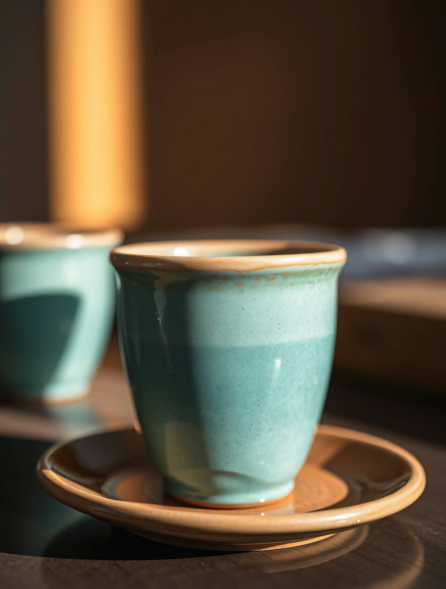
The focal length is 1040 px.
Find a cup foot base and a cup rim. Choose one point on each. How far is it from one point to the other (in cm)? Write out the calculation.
Cup foot base: at (228, 505), depth ~ 37.8 cm
Cup rim: at (225, 262), depth ~ 34.9 cm
Offset across the image ~ 8.8 cm
Depth offset = 37.8 - 34.9 = 2.9 cm
Total distance = sqrt(offset across the image**2 + depth offset**2) = sqrt(8.8**2 + 2.9**2) = 9.3 cm
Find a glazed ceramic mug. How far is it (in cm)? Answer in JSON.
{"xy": [228, 359], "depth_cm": 36.0}
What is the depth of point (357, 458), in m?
0.410
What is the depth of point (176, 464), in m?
0.377
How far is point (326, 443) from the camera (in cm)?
42.8
